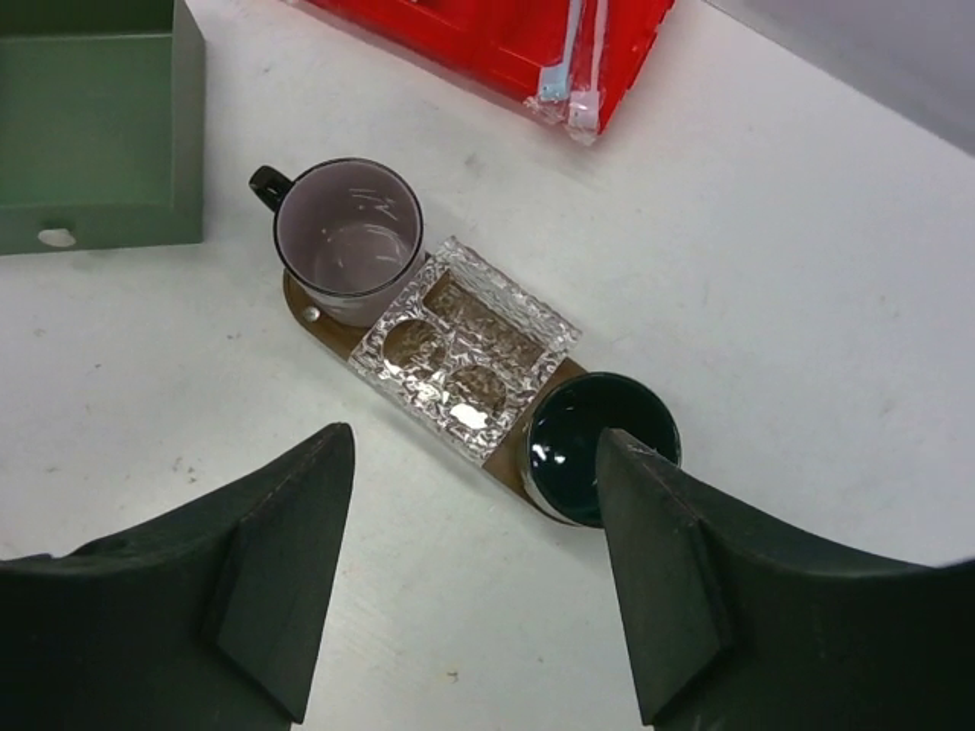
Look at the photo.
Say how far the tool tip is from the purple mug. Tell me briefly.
roughly 12.3 inches
